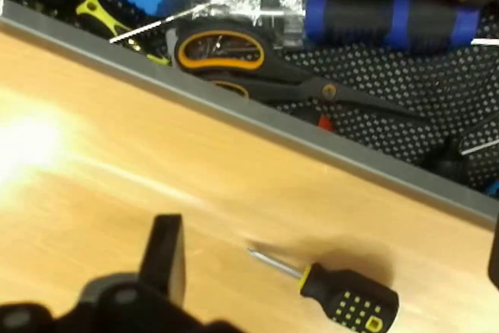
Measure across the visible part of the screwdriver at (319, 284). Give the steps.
Real span ≈ 10.0 cm
Edges: (248, 249), (393, 320)
Span in pixels = √((393 − 248)² + (320 − 249)²) = 161 px
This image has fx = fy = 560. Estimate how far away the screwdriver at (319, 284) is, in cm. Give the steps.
Depth = focal length × real span ÷ span in pixels = 560 × 10.0 ÷ 161 = 34.8 cm
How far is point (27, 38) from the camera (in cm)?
32.8
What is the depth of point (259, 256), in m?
0.361
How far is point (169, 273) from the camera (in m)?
0.126
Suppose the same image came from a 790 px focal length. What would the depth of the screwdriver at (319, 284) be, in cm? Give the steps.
Depth = focal length × real span ÷ span in pixels = 790 × 10.0 ÷ 161 = 49.1 cm
